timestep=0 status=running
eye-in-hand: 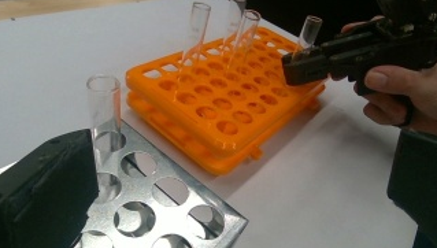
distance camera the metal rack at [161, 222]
13.6 cm

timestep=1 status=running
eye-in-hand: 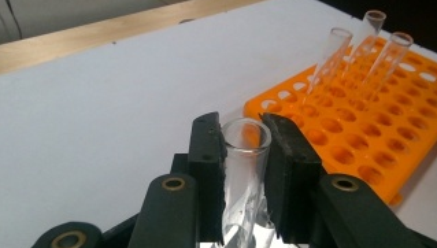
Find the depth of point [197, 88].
33.4 cm

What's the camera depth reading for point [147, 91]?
31.9 cm

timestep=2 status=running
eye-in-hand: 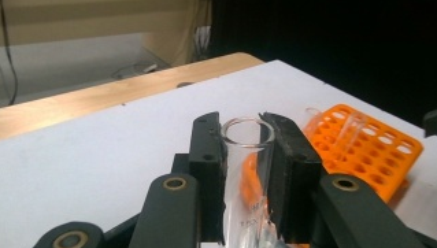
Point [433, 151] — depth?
47.2 cm

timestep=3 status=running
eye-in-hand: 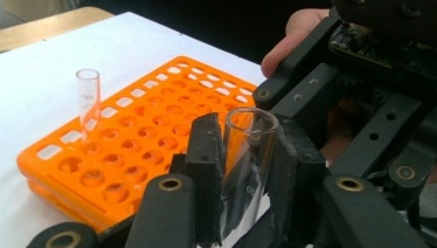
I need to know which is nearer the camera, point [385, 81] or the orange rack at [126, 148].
Point [385, 81]

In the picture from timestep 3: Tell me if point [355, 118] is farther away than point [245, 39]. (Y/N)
N

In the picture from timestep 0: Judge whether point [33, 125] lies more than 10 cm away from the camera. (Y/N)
Y

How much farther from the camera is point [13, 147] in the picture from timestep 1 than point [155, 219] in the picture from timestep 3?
18.4 cm

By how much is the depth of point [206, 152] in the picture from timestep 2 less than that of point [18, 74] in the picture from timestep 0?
21.5 cm

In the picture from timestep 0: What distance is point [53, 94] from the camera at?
29.1 cm

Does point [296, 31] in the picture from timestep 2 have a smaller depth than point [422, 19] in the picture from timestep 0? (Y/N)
N

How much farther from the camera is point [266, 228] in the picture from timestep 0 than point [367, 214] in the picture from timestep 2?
17.3 cm

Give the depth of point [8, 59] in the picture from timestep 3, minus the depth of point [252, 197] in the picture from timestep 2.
30.5 cm

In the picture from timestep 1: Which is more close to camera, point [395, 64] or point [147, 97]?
Point [395, 64]

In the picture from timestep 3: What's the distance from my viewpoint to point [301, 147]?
8.1 cm

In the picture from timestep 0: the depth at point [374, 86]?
26.6 cm

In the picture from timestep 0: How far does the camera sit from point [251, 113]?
26.2 cm

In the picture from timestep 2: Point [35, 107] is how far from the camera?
43.1 cm

